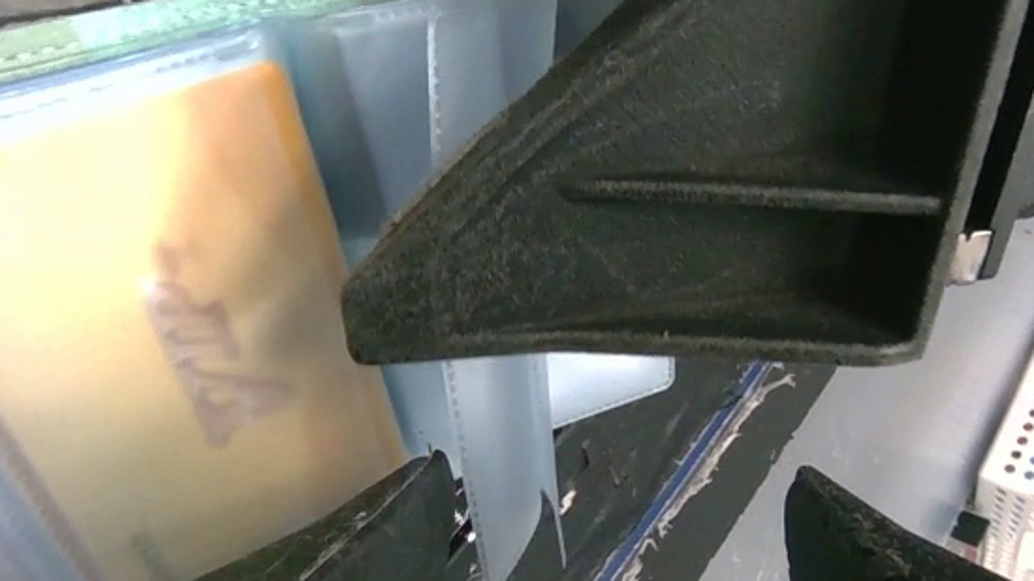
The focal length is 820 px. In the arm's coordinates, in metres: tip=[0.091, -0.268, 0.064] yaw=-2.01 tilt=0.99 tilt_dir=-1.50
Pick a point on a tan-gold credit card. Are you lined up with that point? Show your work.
Tan-gold credit card: at (104, 262)
Going straight down, the gripper lands at: (477, 414)
Gap right in the picture: about -0.060 m
Gap up in the picture: about 0.048 m
Picture right, in the arm's axes = (cos(yaw), sin(yaw)) = (cos(-2.01), sin(-2.01)) = (-0.425, -0.905)
Picture up, in the arm's axes = (-sin(yaw), cos(yaw)) = (0.905, -0.425)
Move = gap right * picture right + gap up * picture up = -0.060 * (-0.425, -0.905) + 0.048 * (0.905, -0.425) = (0.069, 0.034) m
New position = tip + move = (0.091, -0.268) + (0.069, 0.034) = (0.160, -0.234) m
Length of the move = sqrt(0.069^2 + 0.034^2) = 0.077 m
Lined up (within 0.02 m)? 0.077 >= 0.02, so no
